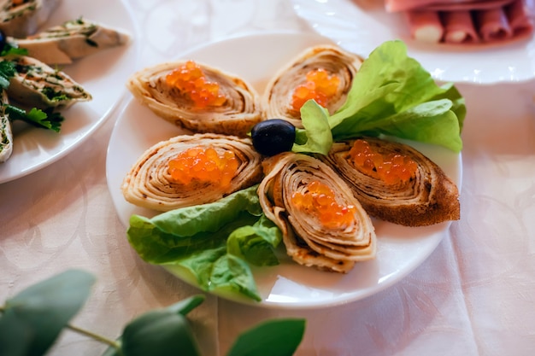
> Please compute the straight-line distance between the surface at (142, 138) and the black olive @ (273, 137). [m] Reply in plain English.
Straight-line distance, the surface at (142, 138) to the black olive @ (273, 137): 0.081 m.
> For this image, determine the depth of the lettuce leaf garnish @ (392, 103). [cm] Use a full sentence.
The lettuce leaf garnish @ (392, 103) lies at roughly 45.9 cm from the camera.
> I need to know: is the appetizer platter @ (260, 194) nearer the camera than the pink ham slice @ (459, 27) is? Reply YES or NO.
YES
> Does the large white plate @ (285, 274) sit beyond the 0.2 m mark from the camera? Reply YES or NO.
YES
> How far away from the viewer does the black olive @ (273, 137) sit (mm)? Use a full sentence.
The black olive @ (273, 137) sits 436 mm from the camera.
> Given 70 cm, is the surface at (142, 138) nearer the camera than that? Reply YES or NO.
YES
